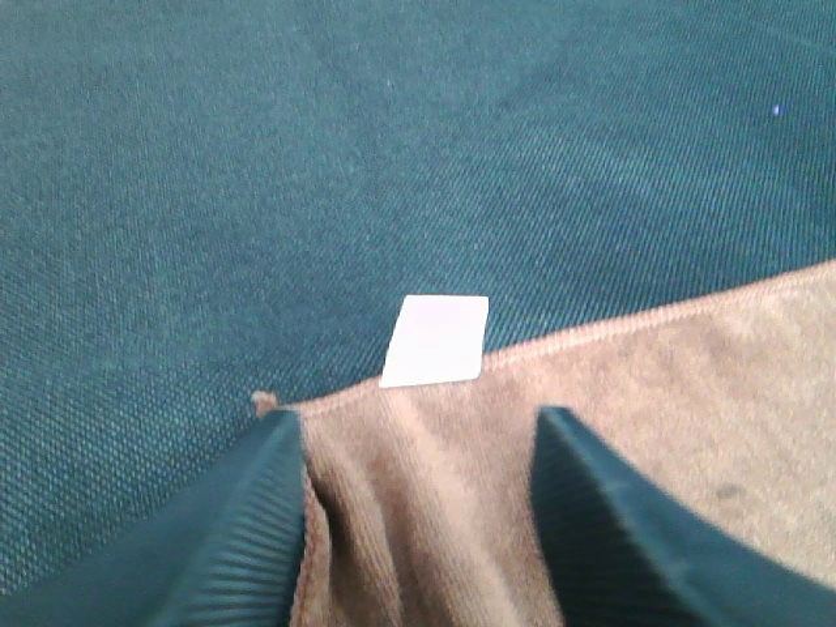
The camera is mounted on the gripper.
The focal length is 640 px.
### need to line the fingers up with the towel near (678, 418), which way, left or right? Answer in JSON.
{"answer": "right"}

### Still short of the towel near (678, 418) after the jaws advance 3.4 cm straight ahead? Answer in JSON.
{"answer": true}

